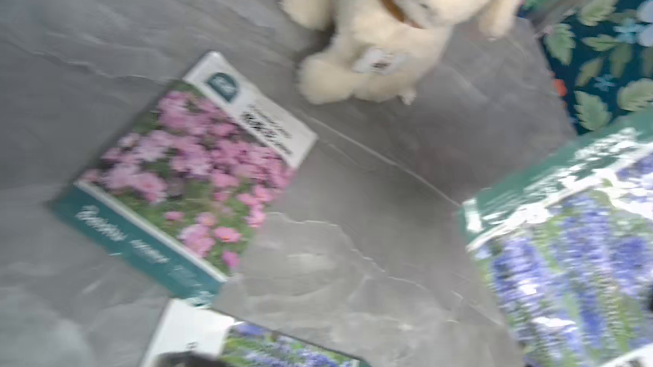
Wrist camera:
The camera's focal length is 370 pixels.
Where along the depth axis is the blue-purple lavender seed packet seen at (592, 261), counting from the camera?
a) 13 centimeters
b) 20 centimeters
=> b)
Can you estimate how far the blue-purple lavender seed packet seen at (592, 261) is from the pink-purple packet seen at (192, 175)?
a) 58 centimeters
b) 27 centimeters
=> b)
From end to end, how long is the pink-purple packet seen at (192, 175)?
a) 32 centimeters
b) 17 centimeters
=> b)
Can you tell how far the pink-purple packet seen at (192, 175) is from the camera?
a) 19 centimeters
b) 28 centimeters
c) 13 centimeters
=> b)
